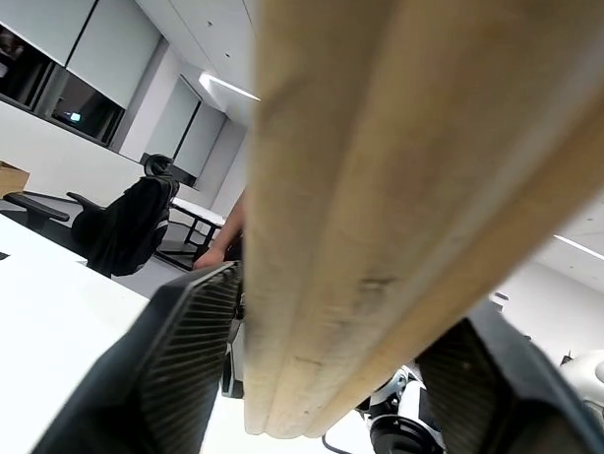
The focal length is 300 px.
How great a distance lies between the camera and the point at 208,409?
0.07m

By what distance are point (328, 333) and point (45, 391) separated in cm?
43.9

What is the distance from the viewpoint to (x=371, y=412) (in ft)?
1.10

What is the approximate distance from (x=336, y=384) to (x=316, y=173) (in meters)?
0.07

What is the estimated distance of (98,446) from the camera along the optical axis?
0.143ft

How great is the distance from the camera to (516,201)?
0.04 m

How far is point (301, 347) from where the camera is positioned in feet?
0.23

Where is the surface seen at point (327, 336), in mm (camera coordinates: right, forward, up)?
(6, 64, -24)

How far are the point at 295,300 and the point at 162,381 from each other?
1.09 inches

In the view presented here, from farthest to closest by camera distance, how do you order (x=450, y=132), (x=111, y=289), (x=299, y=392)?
1. (x=111, y=289)
2. (x=299, y=392)
3. (x=450, y=132)

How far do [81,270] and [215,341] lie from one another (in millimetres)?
786

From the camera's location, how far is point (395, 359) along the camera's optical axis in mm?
70

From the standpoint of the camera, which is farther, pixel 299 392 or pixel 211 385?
pixel 299 392

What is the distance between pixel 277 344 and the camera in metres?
0.07

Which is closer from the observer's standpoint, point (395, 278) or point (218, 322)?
point (395, 278)

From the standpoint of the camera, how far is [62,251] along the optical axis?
2.434 ft

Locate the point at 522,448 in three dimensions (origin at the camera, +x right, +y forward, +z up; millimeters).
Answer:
(37, 46, -37)

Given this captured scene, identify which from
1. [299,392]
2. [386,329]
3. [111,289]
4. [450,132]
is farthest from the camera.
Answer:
[111,289]

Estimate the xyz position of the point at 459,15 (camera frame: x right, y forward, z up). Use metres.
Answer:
(0.017, 0.034, 0.023)

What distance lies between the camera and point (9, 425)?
0.28 m

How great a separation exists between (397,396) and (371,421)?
0.138 ft

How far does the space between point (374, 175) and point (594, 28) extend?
3.2 centimetres

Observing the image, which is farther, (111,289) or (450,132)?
(111,289)
